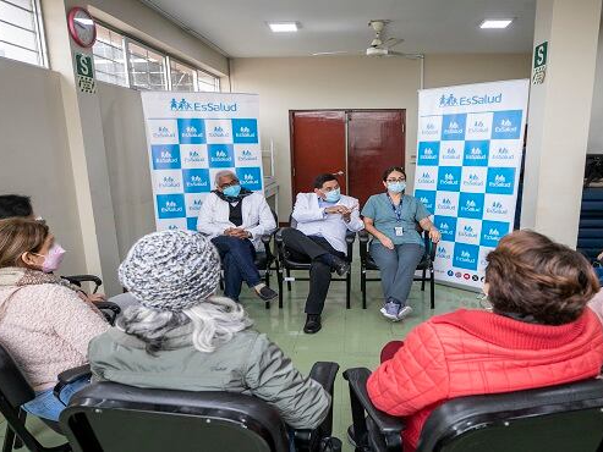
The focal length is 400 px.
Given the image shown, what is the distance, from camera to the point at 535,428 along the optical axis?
757 mm

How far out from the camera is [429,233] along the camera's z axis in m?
3.15

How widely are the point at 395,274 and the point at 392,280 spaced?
6 cm

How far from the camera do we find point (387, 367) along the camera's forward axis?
1099 millimetres

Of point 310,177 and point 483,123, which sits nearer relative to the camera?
point 483,123

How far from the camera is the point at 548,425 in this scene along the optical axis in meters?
0.76

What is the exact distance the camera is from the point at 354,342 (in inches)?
104

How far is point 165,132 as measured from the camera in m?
3.78

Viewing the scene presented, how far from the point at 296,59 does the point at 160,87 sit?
230 cm

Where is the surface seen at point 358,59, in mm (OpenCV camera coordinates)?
(894, -2559, 6001)

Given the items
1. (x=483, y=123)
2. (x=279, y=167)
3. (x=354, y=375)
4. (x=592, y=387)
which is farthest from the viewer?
(x=279, y=167)

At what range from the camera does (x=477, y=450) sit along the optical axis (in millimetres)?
788

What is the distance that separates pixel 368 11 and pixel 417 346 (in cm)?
405

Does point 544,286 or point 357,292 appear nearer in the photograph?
point 544,286

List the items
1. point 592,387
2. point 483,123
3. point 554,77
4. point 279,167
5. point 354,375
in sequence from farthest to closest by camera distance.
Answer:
point 279,167
point 483,123
point 554,77
point 354,375
point 592,387

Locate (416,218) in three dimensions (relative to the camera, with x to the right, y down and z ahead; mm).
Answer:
(973, -67, 3249)

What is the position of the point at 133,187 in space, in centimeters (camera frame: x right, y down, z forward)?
(-159, -37, 399)

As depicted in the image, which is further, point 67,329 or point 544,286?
point 67,329

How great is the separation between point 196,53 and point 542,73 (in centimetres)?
408

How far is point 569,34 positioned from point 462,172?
48.3 inches

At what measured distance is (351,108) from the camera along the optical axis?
20.3 ft

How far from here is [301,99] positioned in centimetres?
626

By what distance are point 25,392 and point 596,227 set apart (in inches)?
181
